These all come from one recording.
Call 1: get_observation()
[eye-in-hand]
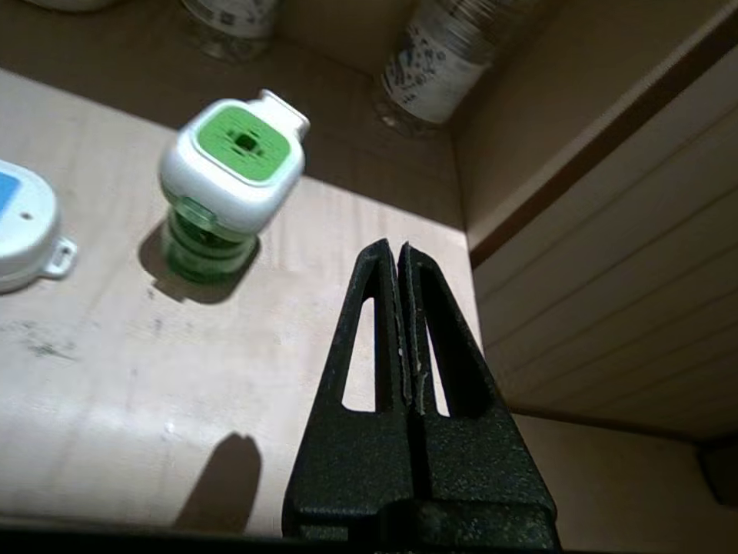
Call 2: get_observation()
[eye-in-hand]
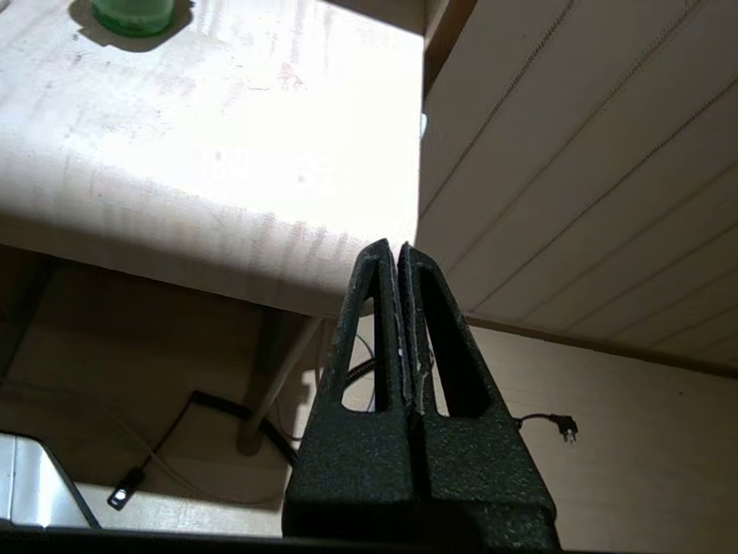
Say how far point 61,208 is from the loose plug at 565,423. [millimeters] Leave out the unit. 1171
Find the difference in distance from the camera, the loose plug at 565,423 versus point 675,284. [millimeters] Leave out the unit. 193
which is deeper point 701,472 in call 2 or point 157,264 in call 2 point 701,472 in call 2
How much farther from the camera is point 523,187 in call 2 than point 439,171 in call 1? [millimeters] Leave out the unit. 344
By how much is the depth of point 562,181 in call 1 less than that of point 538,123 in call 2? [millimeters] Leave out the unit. 330
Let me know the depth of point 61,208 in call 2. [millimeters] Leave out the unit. 231
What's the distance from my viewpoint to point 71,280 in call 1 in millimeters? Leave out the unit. 230
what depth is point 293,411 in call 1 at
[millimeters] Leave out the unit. 247
